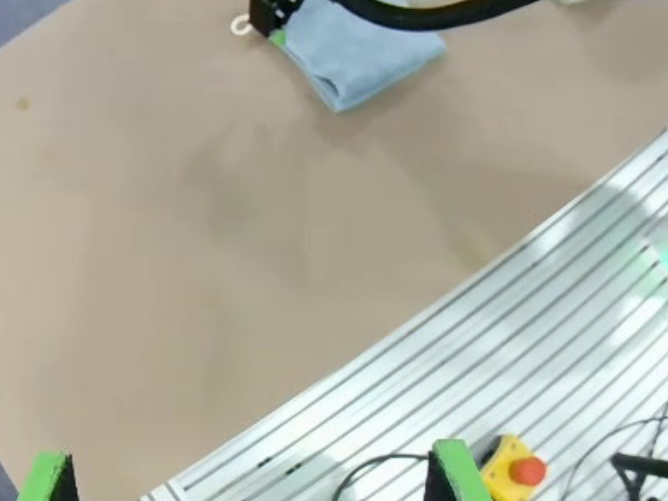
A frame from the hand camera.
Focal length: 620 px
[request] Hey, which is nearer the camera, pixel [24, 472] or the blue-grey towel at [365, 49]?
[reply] pixel [24, 472]
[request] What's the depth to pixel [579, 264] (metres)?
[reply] about 0.880 metres
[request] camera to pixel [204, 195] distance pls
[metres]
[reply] about 0.717 metres
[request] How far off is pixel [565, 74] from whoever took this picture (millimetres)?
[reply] about 784 millimetres
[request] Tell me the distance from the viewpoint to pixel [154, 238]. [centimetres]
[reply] about 70.4 centimetres
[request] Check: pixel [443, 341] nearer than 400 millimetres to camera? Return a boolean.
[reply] false
